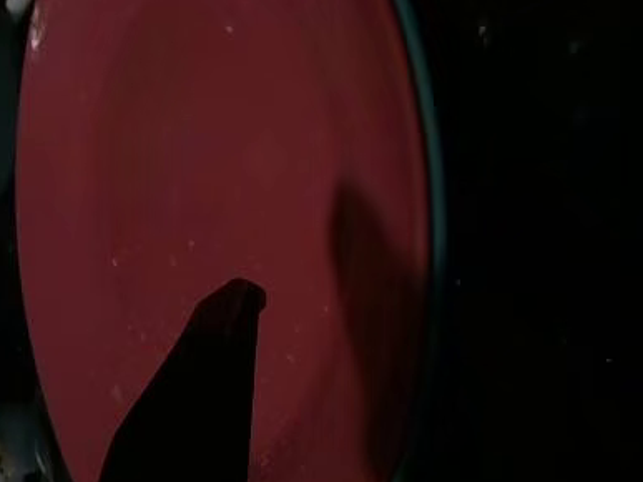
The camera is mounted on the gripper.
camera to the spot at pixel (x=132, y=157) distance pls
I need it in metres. 0.206 metres
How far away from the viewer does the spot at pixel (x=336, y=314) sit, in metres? 0.154 metres
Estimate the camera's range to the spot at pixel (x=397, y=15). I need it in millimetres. 110 millimetres
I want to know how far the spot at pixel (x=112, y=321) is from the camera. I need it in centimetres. 21.8 centimetres
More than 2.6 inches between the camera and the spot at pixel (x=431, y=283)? yes
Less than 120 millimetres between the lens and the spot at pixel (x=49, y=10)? no
